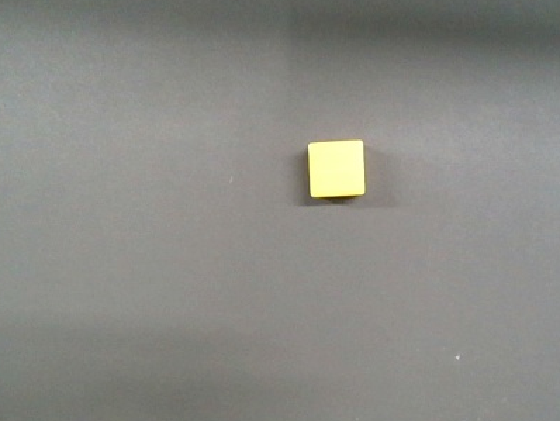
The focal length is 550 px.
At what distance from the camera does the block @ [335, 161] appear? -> 49.7 centimeters, roughly.
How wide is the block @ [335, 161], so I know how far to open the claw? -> I'd say 4.9 centimeters.
